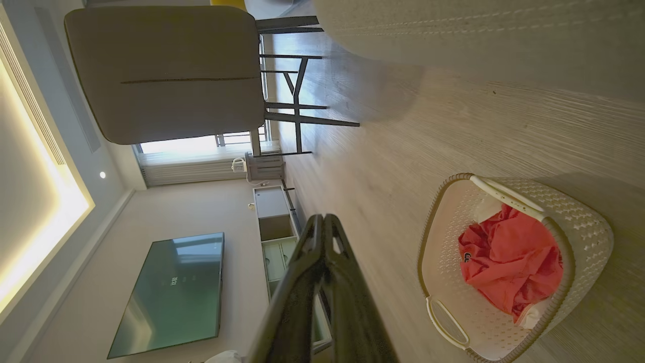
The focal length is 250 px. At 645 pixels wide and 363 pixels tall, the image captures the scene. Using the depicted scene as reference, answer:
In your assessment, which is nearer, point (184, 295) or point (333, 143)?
point (333, 143)

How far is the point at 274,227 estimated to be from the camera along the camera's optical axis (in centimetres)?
245.5

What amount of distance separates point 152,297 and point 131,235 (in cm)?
101.5

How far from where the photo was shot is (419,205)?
2.473 ft

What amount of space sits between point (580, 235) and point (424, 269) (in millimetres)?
279

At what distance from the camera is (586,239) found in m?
0.280

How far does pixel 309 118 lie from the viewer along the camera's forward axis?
1.080 metres

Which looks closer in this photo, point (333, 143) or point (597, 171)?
point (597, 171)

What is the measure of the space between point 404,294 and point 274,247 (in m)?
1.453

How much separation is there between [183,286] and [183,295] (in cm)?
9.6

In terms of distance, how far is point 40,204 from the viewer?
2.213 meters

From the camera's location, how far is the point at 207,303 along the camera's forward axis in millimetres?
1961

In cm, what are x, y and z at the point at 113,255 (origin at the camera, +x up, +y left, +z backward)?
(-77.4, 209.5, -244.6)

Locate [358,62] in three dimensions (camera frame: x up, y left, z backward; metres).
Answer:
(0.494, -0.154, -1.052)

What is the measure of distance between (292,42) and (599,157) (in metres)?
2.182

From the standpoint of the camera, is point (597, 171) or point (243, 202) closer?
point (597, 171)

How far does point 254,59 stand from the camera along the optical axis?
88.2 centimetres

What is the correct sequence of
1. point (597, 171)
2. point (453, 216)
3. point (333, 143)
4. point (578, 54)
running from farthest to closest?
1. point (333, 143)
2. point (453, 216)
3. point (597, 171)
4. point (578, 54)

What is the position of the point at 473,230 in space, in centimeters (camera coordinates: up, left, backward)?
(-9.8, -29.1, -47.5)

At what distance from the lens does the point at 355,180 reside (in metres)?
1.234

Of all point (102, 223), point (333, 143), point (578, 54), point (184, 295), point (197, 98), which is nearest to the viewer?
point (578, 54)

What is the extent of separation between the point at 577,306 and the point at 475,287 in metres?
0.142

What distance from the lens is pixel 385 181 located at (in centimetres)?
94.0
